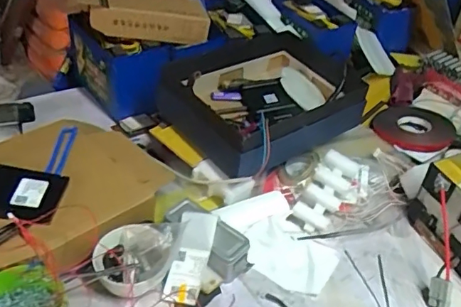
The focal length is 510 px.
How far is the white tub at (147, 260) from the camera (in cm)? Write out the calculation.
Edges: (92, 254), (176, 254)
True span ≈ 13.4 cm
Apparent span = 176 - 92 = 84 px
Distance = focal length × true span / apparent span = 510 × 13.4 / 84 = 81.4 cm
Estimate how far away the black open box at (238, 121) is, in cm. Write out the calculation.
Edges: (174, 129), (356, 71)
True span ≈ 39.8 cm
Apparent span = √((356 - 174)² + (129 - 71)²) = 191 px
Distance = focal length × true span / apparent span = 510 × 39.8 / 191 = 106.3 cm
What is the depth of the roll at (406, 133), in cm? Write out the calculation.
Edges: (371, 119), (454, 140)
True span ≈ 20.3 cm
Apparent span = √((454 - 371)² + (140 - 119)²) = 86 px
Distance = focal length × true span / apparent span = 510 × 20.3 / 86 = 120.4 cm
